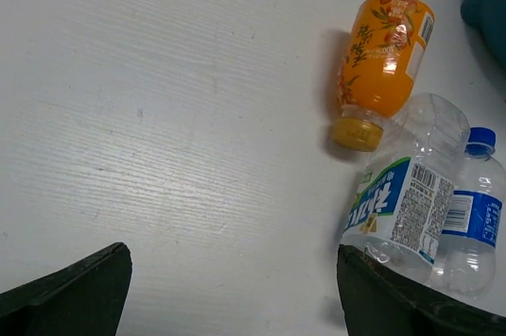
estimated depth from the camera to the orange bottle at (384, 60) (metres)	0.29
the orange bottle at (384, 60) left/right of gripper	right
